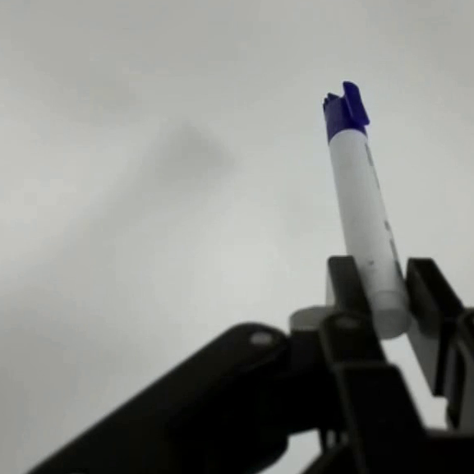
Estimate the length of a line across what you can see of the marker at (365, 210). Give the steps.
Physical span: about 1.4 cm
Edge pixels: (340, 216), (385, 206)
Span in the image = sqrt((385 - 340)^2 + (216 - 206)^2) = 46 px
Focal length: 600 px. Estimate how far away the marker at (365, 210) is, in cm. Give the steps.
Distance from the camera = focal length * physical span / span in the image = 600 * 1.4 / 46 = 18.3 cm
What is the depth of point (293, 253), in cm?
34.2
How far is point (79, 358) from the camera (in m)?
0.255
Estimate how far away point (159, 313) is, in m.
0.282
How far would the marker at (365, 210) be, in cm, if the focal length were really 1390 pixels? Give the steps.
Distance from the camera = focal length * physical span / span in the image = 1390 * 1.4 / 46 = 42.3 cm
